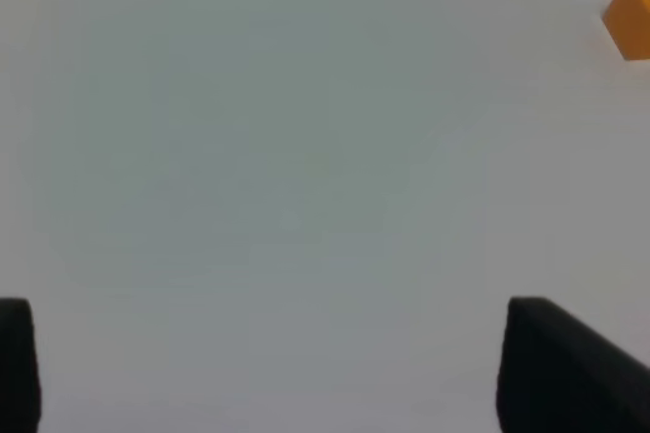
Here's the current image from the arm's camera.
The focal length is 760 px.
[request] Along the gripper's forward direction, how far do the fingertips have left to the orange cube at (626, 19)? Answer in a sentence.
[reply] The forward distance from the fingertips along the gripper's pointing direction to the orange cube at (626, 19) is 36.7 cm.
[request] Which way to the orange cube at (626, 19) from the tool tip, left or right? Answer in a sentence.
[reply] The side of the gripper that the orange cube at (626, 19) is on is the right.
